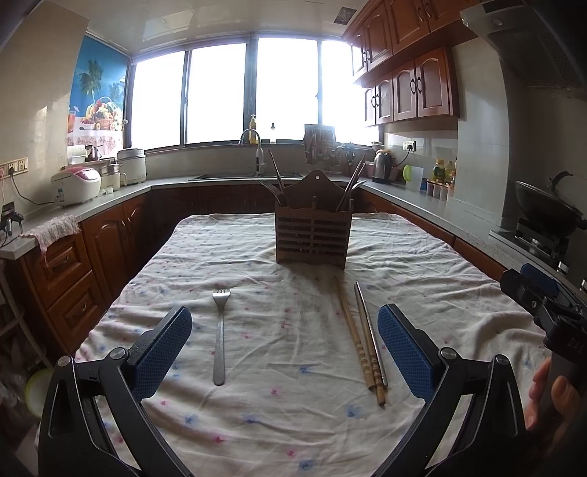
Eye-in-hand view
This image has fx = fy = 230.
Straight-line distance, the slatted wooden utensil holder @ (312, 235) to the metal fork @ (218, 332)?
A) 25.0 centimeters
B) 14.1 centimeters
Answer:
A
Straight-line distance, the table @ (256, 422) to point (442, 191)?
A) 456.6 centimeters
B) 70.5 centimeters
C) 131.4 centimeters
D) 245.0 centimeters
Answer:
C
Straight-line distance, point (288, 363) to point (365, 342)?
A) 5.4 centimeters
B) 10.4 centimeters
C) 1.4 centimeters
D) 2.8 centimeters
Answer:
B
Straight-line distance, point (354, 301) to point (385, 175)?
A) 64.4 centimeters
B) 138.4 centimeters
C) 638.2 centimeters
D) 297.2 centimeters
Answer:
B
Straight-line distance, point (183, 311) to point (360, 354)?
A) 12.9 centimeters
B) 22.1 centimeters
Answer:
B
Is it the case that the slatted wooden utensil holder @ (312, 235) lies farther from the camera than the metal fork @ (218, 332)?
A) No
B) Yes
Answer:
B
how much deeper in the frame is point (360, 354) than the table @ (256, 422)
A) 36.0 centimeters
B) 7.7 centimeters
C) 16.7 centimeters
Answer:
B
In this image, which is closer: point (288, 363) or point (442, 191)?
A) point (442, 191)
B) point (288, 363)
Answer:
B
